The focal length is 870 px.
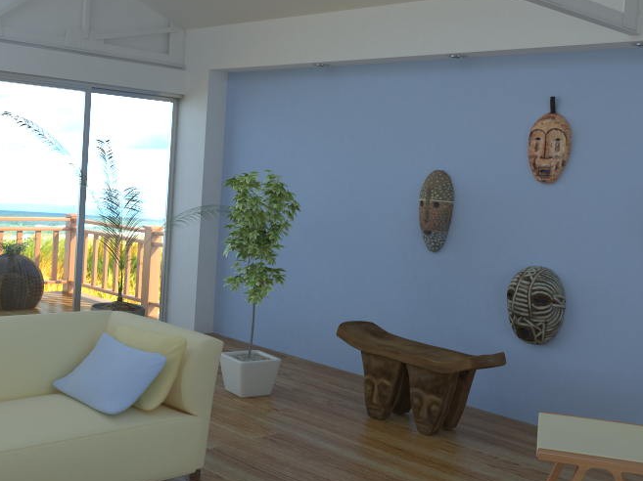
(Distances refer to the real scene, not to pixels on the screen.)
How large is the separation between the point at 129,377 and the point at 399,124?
2.96 meters

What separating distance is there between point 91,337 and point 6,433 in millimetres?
927

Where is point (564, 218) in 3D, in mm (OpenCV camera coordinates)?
(1403, -129, 5074)

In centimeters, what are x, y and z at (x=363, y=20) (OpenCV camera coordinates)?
(29, -150, 587)

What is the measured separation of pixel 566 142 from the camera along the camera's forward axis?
5015mm

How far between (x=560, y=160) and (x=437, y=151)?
90 cm

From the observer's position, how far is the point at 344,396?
18.3 ft

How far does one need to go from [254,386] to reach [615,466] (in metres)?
2.60

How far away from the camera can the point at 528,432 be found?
16.6 feet

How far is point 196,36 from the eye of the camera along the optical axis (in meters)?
7.17

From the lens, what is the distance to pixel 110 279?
708cm

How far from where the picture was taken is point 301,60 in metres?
6.29

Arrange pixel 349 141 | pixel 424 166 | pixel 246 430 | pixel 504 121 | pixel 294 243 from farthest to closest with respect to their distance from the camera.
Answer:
pixel 294 243 > pixel 349 141 > pixel 424 166 > pixel 504 121 > pixel 246 430

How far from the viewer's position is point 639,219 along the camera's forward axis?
4.76 m

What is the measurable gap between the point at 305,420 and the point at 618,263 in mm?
1947

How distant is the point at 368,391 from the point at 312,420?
15.3 inches

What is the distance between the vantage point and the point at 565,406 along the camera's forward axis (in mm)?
5093

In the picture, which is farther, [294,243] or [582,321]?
[294,243]

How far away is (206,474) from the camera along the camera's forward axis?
4.00 m

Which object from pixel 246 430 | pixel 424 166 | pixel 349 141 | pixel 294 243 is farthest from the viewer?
pixel 294 243

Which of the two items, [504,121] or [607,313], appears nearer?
[607,313]

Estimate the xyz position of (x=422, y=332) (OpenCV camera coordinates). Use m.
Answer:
(0.67, 0.61, 5.81)

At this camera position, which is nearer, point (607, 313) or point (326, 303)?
point (607, 313)
